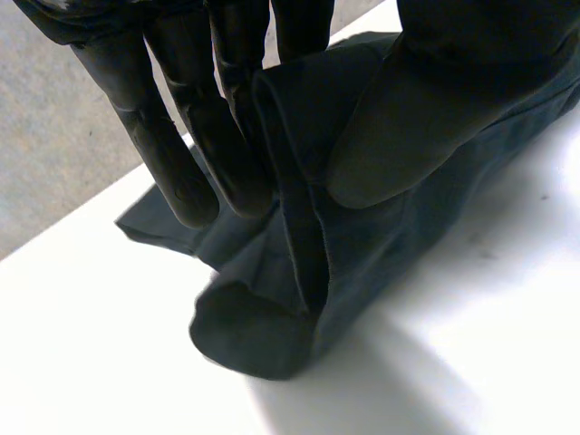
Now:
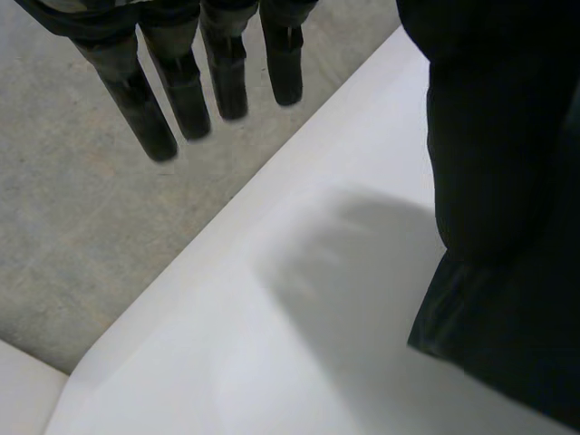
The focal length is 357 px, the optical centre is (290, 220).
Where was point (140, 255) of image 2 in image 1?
[38, 209]
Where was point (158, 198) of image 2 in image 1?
[59, 171]
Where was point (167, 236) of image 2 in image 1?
[62, 199]
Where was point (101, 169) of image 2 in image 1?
[17, 143]
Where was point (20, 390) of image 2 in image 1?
out of view
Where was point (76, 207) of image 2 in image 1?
out of view
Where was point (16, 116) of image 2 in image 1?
out of view
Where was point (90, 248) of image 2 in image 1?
out of view
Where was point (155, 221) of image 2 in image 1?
[55, 187]
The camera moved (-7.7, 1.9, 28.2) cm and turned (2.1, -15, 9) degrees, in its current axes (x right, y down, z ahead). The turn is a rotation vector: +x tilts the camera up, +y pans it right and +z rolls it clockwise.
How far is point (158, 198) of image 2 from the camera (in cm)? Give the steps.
Same point in image 1: (59, 171)
Lens distortion: small
Corrected for the turn = (59, 171) rotated by (-2.1, 15, -9) degrees = (172, 215)
Shift in y = 215 - 198 = 17 px
Pixels from centre = 215 - 220 = -5 px
Depth = (focal length * move down - pixels from centre * move ahead) / shift = (357 * 1.9 - (-5) * 28.2) / 17 = (678.3 - (-141)) / 17 = 819.3 / 17 = 48.2 cm
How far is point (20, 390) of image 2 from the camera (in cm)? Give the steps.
Same point in image 1: out of view, so can't triangulate
Depth ≈ 41.7 cm
